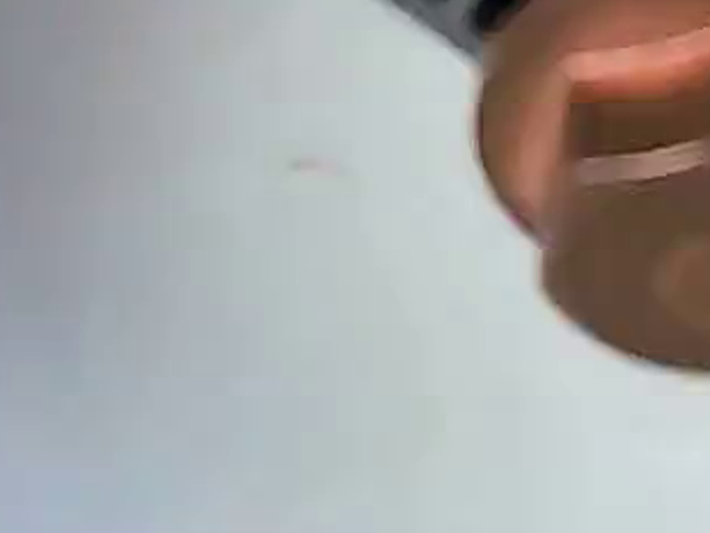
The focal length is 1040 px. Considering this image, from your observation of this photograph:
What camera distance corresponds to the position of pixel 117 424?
1.017 ft

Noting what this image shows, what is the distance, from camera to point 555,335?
0.32 metres

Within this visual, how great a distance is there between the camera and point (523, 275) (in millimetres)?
323

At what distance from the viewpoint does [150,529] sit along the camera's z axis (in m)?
0.30
